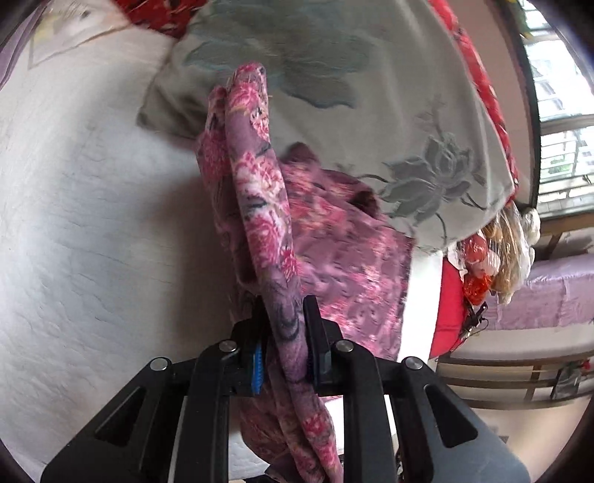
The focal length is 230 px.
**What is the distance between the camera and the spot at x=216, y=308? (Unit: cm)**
15.8 cm

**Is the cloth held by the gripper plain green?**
No, it's purple with pink flowers.

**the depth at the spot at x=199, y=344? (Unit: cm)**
14.6 cm

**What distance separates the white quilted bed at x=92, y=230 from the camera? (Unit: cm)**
11.4 cm

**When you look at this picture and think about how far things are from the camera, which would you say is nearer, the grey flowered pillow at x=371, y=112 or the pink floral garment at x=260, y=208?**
the pink floral garment

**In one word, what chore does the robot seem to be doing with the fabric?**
Folding

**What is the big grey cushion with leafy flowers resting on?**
A white bed.

